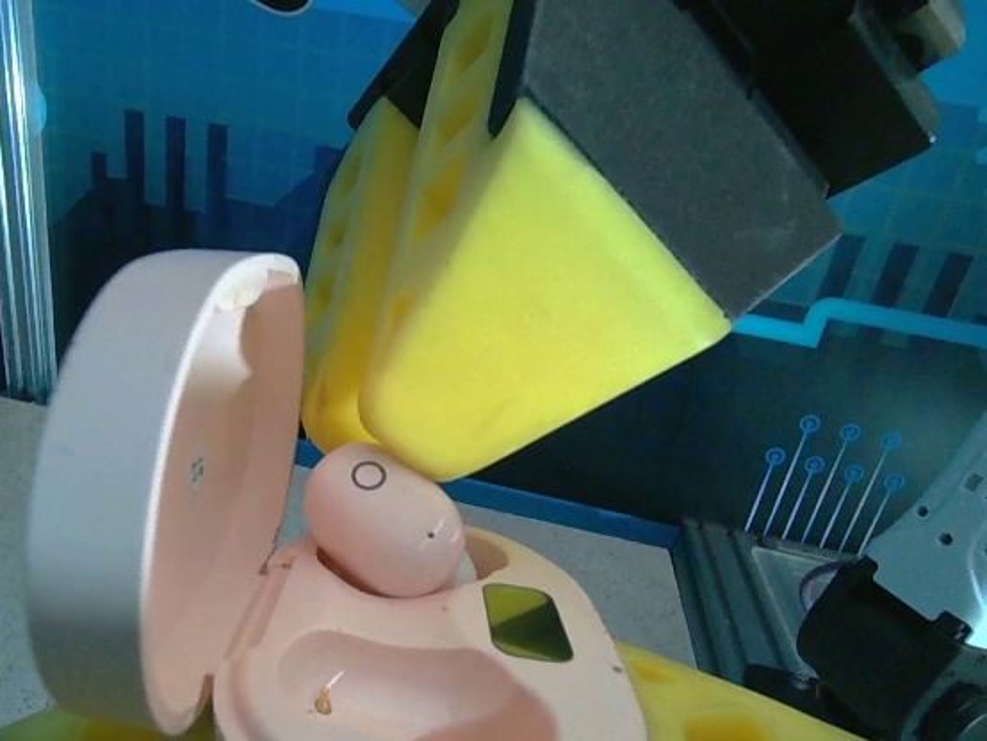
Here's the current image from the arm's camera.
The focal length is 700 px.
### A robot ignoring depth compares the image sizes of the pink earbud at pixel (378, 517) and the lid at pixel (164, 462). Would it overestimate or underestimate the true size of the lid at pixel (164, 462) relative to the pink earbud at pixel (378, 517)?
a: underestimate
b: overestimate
b

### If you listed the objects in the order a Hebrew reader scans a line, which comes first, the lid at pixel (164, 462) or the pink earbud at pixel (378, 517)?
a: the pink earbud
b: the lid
a

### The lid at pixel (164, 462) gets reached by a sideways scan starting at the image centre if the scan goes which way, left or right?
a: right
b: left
b

